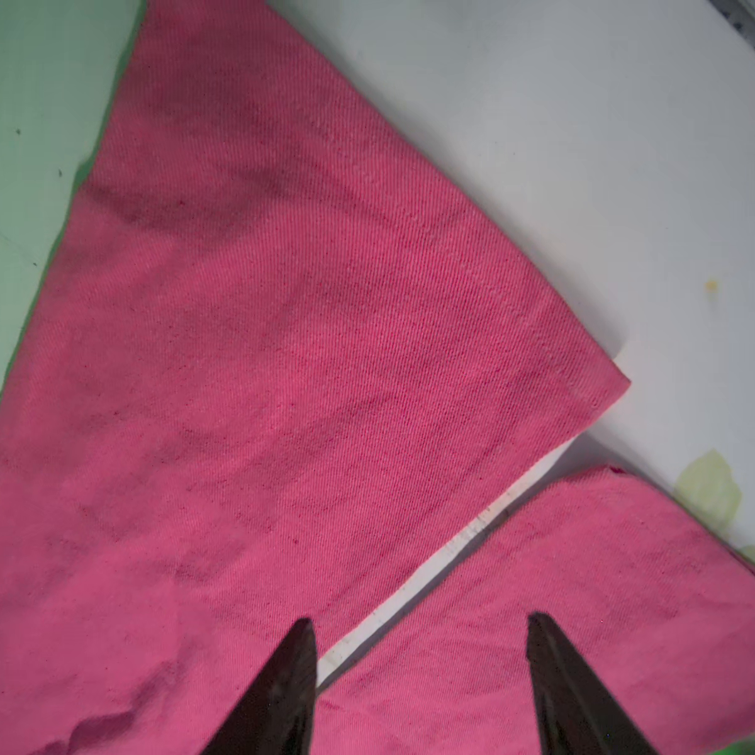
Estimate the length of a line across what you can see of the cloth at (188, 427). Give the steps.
Real span ~ 22.7 cm
Opposite edges: (15, 359), (456, 532)
Span in pixels = sqrt((456 - 15)**2 + (532 - 359)**2) = 474 px
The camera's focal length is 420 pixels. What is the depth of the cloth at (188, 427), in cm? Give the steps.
Distance = focal length * real span / span in pixels = 420 * 22.7 / 474 = 20.1 cm
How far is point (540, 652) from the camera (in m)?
0.084
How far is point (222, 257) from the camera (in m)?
0.173
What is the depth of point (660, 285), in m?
0.164
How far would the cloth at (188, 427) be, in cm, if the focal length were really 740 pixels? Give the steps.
Distance = focal length * real span / span in pixels = 740 * 22.7 / 474 = 35.4 cm
